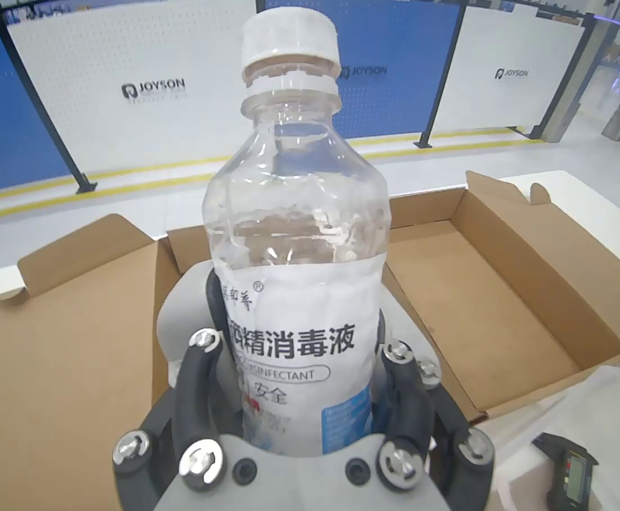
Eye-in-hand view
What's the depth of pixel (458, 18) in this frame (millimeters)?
2008 mm
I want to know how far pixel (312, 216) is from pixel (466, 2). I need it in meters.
2.82 m
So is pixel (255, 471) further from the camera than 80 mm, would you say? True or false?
false
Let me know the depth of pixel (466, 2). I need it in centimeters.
195 cm
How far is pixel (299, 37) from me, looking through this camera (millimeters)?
88 mm
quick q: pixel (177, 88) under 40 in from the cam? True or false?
false
